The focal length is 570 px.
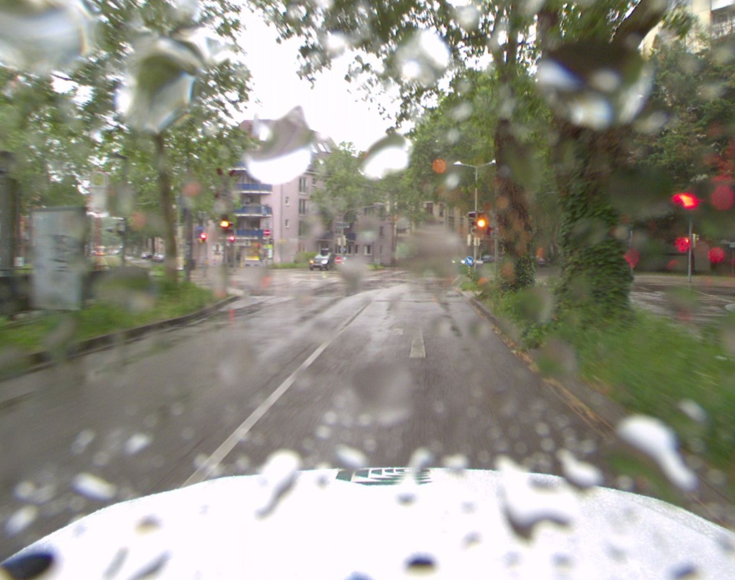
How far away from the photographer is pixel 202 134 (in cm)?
2145

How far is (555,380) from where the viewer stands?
697 cm

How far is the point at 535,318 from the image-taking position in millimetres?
9366

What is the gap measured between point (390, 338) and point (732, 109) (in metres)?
39.9

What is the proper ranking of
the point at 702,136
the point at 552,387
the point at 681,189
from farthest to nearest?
the point at 702,136
the point at 681,189
the point at 552,387

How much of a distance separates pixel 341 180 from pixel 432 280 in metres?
30.0

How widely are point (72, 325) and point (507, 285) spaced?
11.9 m

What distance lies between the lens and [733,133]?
40299mm

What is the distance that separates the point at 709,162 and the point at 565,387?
132 feet

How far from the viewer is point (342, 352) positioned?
9.23 m

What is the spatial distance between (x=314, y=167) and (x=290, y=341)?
6314cm

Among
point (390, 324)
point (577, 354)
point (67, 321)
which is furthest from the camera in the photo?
point (390, 324)

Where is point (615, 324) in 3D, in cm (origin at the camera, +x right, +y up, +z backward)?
(325, -44, -747)

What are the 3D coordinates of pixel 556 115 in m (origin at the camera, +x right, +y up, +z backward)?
(3.36, 3.06, -9.91)

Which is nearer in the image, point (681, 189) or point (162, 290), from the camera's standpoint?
point (162, 290)

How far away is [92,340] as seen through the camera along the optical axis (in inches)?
390

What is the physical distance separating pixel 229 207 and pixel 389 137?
8414 mm

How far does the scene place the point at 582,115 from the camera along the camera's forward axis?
8847 millimetres

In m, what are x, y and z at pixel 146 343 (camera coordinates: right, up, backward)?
(-3.90, -0.91, -10.31)

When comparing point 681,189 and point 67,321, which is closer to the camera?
point 67,321

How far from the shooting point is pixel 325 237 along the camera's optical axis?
75.0 metres

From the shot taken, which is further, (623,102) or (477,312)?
(477,312)

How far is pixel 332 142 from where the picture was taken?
68.8 meters
